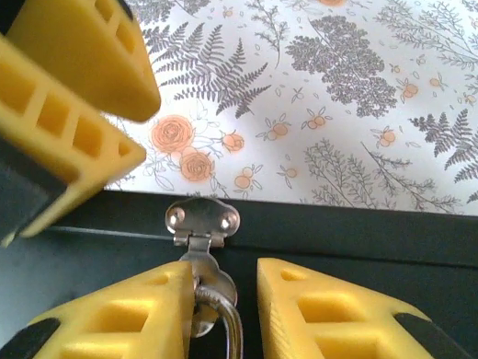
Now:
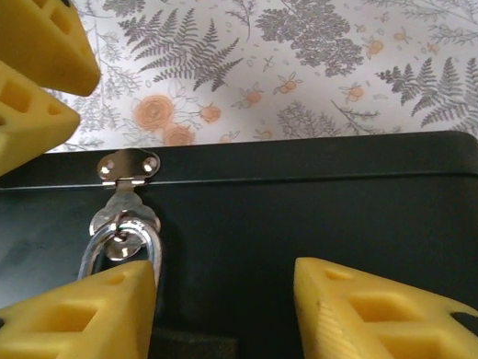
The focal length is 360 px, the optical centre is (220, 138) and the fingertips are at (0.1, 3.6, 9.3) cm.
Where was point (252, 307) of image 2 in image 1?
out of view
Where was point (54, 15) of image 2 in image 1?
[119, 31]
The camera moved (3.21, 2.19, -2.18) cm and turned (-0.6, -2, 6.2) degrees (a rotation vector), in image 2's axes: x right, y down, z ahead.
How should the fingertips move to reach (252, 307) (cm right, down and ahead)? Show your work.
In image 1: out of view, so can't triangulate
Estimated depth ≈ 10.3 cm
Right of the camera = (x - centre x) * depth / focal length = (252 - 220) * 10.3 / 360 = 0.9 cm
Down from the camera = (y - centre y) * depth / focal length = (307 - 138) * 10.3 / 360 = 4.8 cm
From the fingertips = (right, down, depth) - fingertips = (0.9, 4.8, 10.3) - (0.1, 3.6, 9.3) = (0.8, 1.2, 1.0) cm
Would the fingertips close on that exact spot? maybe
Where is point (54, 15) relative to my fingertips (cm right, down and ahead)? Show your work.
In image 1: (119, 31)
Lens distortion: small
Without the rotation = (119, 31) rotated by (0.6, 2, -6.2) degrees = (121, 39)
Parallax in x = 121 - 54 = 67 px
Pixels from centre = 121 - 220 = -99 px
Depth = (focal length * move right - pixels from centre * move ahead) / parallax = (360 * 3.21 - (-99) * (-2.18)) / 67 = (1155.6 - 215.82) / 67 = 939.78 / 67 = 14.0 cm
Right of the camera = (x - centre x) * depth / focal length = (54 - 220) * 14.0 / 360 = -6.5 cm
Down from the camera = (y - centre y) * depth / focal length = (15 - 138) * 14.0 / 360 = -4.8 cm
From the fingertips = (right, down, depth) - fingertips = (-6.5, -4.8, 14.0) - (0.1, 3.6, 9.3) = (-6.6, -8.4, 4.7) cm
Would the fingertips close on that exact spot? no
